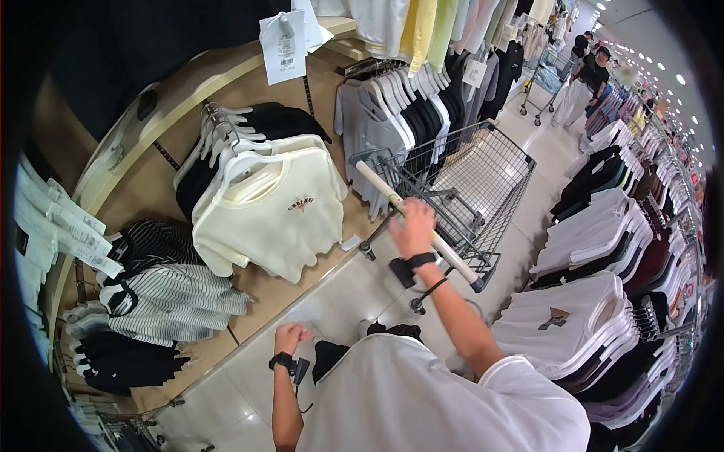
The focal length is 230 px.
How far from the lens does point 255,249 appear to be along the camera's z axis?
0.695 m

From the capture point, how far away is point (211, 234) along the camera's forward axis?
505 mm

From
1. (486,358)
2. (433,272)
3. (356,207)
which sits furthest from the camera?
(356,207)

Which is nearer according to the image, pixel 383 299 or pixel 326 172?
pixel 326 172

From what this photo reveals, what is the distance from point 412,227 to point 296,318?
1.181 meters

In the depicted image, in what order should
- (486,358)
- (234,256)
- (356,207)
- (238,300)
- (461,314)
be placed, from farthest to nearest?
(356,207), (238,300), (234,256), (461,314), (486,358)

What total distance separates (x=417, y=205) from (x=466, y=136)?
75.3 cm

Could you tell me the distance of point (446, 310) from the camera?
406 mm

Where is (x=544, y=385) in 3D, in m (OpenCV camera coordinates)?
(0.203, 0.190, 0.155)

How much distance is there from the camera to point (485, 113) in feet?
5.117

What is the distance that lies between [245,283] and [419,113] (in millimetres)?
1351

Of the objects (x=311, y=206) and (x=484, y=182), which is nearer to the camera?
(x=311, y=206)

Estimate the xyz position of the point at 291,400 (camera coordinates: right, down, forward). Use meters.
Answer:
(-0.164, 0.384, 0.362)

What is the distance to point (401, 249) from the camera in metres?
0.461

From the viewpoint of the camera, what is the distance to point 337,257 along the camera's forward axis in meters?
1.390

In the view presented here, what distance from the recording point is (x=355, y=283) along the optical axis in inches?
56.17

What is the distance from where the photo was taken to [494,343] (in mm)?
316

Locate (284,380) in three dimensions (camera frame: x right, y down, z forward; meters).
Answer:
(-0.183, 0.349, 0.394)

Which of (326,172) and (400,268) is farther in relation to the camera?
(326,172)

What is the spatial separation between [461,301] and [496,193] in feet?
3.237

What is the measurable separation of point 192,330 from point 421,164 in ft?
4.180

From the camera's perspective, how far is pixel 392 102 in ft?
2.398

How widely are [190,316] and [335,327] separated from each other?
854 millimetres
